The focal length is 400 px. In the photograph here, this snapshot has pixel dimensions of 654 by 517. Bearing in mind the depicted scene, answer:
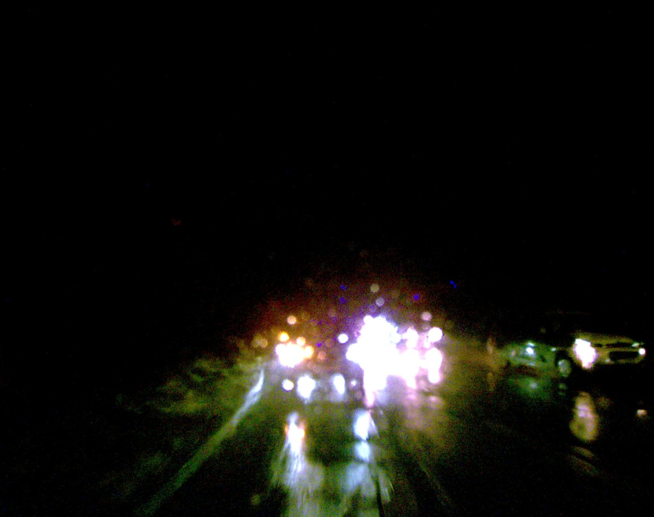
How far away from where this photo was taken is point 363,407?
286 inches

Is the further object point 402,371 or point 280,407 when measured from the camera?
point 402,371

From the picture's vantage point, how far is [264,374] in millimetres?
11330

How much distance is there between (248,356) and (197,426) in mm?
12068

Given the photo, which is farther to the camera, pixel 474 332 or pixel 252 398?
pixel 474 332

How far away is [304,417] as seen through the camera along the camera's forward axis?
734cm

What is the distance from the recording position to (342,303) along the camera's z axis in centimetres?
888

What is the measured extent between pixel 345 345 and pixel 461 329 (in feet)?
197

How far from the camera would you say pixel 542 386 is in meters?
9.19

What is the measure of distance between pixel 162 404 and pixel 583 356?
9425mm

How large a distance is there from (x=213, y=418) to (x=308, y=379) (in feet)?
8.44

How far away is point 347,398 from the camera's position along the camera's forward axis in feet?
26.4

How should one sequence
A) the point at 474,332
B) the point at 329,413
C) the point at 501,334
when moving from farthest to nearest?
the point at 474,332 > the point at 501,334 > the point at 329,413

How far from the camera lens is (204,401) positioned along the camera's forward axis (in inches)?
288

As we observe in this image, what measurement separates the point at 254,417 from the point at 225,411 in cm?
72

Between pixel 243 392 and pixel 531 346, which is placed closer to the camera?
pixel 243 392

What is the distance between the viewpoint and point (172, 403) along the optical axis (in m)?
7.26

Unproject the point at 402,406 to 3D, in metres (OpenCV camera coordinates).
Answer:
(1.45, 2.81, 7.33)

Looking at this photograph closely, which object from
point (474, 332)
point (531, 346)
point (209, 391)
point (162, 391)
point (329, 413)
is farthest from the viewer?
point (474, 332)

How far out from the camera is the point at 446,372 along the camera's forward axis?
8.06 metres

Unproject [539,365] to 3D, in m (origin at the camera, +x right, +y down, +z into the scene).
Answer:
(5.69, 2.81, 10.12)

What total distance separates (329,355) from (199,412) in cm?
285

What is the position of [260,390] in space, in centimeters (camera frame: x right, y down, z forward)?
(-163, 318, 952)
